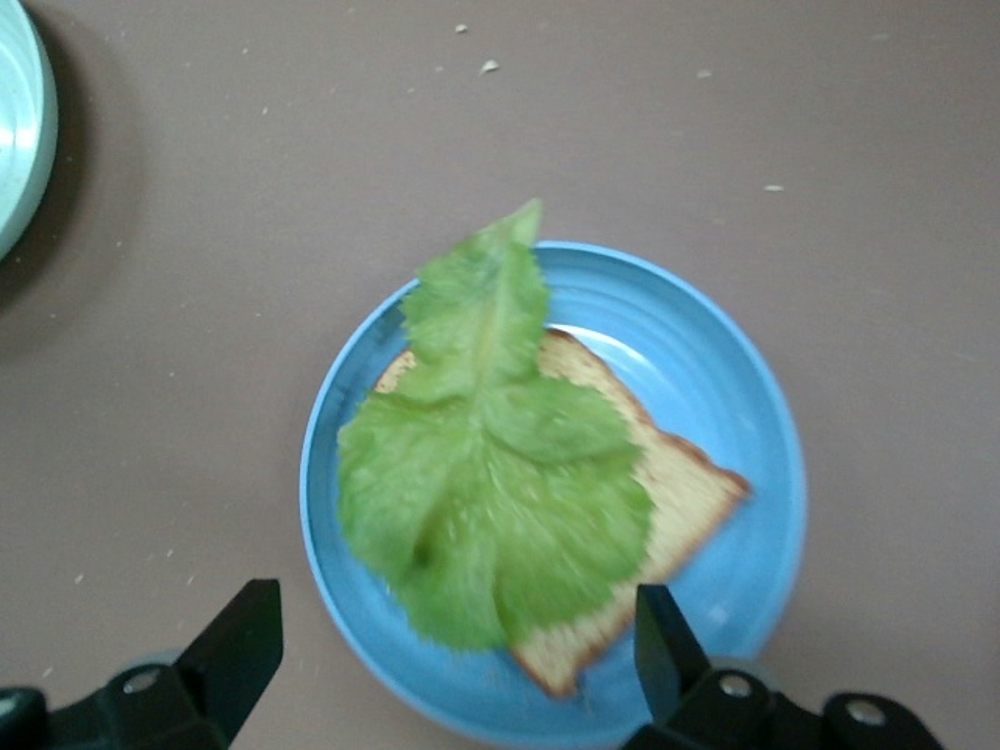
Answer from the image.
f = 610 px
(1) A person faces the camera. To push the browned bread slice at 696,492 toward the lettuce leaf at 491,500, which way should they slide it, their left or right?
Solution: right
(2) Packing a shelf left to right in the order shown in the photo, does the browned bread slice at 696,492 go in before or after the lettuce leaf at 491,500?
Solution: after
